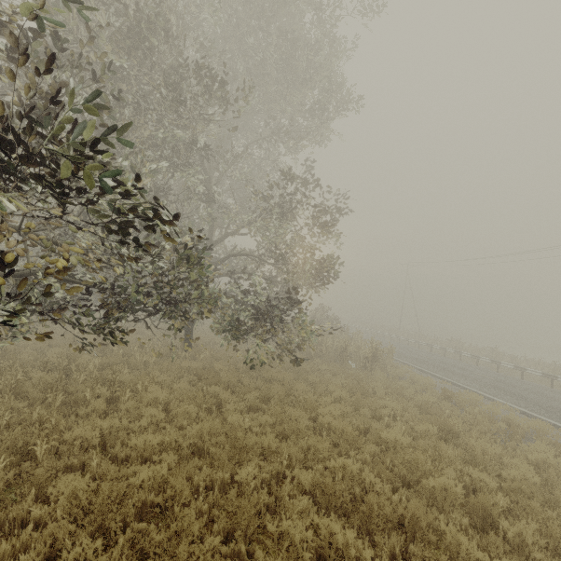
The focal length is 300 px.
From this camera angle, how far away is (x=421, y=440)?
25.8 ft

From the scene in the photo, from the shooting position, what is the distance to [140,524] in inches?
152

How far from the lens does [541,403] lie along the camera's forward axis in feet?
44.7

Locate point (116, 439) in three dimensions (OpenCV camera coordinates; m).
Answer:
(-3.38, 3.30, 6.00)

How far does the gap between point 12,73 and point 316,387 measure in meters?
11.4

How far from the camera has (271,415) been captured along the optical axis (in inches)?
332

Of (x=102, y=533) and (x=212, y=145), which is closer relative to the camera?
(x=102, y=533)

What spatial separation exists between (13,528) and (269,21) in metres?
15.2

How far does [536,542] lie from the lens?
466cm

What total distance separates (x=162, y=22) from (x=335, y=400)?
1218 centimetres

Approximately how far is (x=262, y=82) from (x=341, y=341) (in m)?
13.3

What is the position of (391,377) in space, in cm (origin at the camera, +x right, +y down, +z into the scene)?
(578, 512, 1550)

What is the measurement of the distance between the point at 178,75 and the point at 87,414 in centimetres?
963

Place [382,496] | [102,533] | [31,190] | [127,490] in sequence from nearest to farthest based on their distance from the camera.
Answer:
[31,190] < [102,533] < [127,490] < [382,496]

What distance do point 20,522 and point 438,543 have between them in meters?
6.06

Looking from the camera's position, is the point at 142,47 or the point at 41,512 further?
the point at 142,47

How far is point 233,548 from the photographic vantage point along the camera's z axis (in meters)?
3.81

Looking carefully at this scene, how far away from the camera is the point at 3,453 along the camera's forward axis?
14.9 ft

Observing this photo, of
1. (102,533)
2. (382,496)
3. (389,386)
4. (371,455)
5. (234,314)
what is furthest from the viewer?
(389,386)

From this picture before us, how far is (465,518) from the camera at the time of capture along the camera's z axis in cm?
503

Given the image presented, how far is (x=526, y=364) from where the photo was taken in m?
24.9

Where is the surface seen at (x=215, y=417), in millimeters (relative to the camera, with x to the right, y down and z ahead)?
(-1766, 3728, 7959)

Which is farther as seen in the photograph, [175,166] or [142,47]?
[175,166]
